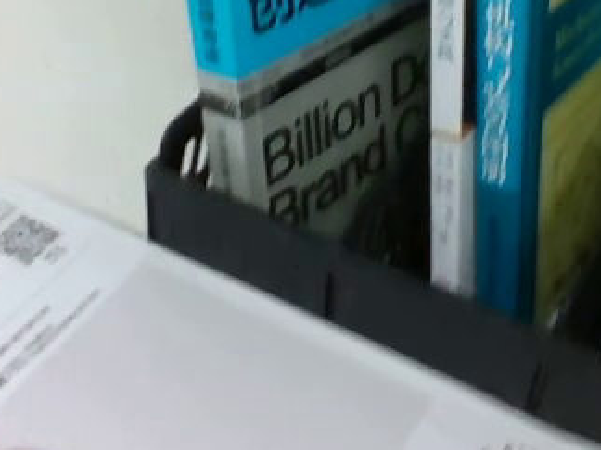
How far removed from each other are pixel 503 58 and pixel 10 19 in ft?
1.103

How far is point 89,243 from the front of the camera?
461 millimetres

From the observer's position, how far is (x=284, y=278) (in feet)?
1.406

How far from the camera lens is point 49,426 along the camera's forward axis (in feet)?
1.302

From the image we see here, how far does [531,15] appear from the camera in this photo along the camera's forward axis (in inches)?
15.01

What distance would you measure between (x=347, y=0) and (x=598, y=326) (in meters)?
0.176

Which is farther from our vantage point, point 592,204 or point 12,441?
point 592,204

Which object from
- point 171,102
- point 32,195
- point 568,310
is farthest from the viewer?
point 171,102

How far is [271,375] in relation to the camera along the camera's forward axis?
0.416 metres

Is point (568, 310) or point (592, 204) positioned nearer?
point (568, 310)

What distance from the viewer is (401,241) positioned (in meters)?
0.465

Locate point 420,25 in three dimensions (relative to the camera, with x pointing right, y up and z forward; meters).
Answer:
(0.051, 0.086, 0.476)

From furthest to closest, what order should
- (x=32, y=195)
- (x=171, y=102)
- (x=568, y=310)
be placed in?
(x=171, y=102), (x=32, y=195), (x=568, y=310)

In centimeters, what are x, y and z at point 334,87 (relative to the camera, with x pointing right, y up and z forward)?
(1.4, 5.5, 45.1)

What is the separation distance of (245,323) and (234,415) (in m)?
0.043

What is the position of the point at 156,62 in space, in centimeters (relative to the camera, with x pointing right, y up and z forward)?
(-7.8, 8.9, 61.0)

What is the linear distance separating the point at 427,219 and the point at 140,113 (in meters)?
0.180

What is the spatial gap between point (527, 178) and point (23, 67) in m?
0.299

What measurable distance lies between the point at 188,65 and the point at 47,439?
0.271 metres

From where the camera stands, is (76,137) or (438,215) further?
(76,137)

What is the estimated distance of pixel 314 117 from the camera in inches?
17.62

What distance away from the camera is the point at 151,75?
1.977 ft

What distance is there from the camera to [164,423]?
400 mm
